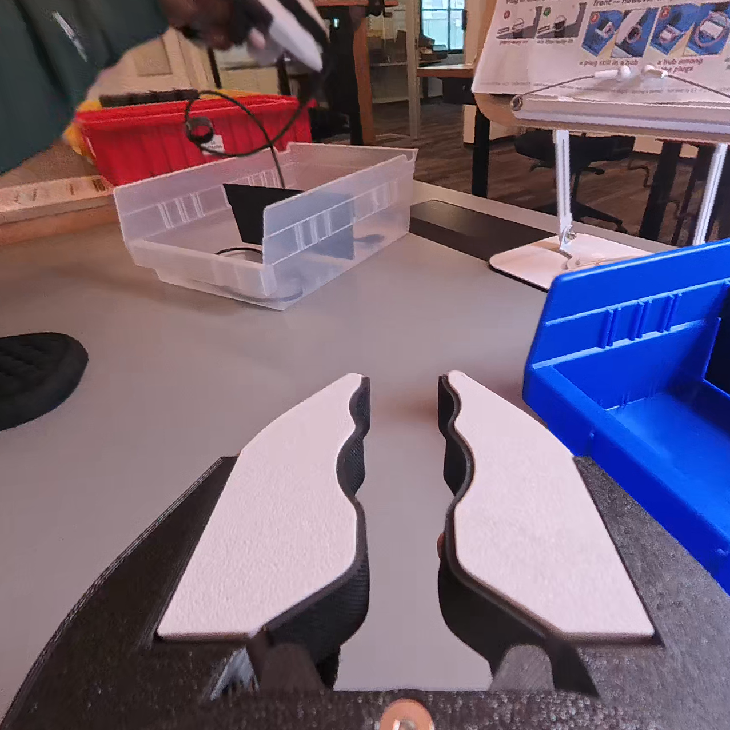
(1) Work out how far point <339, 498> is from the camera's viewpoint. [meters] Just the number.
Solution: 0.083
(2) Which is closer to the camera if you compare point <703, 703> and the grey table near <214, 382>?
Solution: point <703, 703>
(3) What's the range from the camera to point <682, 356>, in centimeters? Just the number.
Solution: 30.0
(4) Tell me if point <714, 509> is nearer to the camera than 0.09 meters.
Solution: no
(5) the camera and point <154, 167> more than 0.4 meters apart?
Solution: yes
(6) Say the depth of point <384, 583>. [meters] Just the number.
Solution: 0.215
